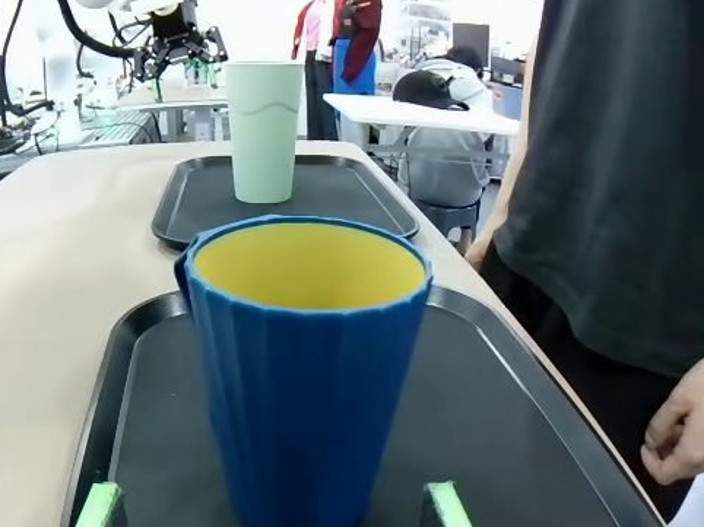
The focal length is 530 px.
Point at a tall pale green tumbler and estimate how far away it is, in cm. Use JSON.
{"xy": [263, 127], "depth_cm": 53.4}
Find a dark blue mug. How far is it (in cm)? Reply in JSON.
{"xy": [305, 375], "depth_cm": 15.2}
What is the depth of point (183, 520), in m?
0.22
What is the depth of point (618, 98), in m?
0.30
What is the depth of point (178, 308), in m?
0.37
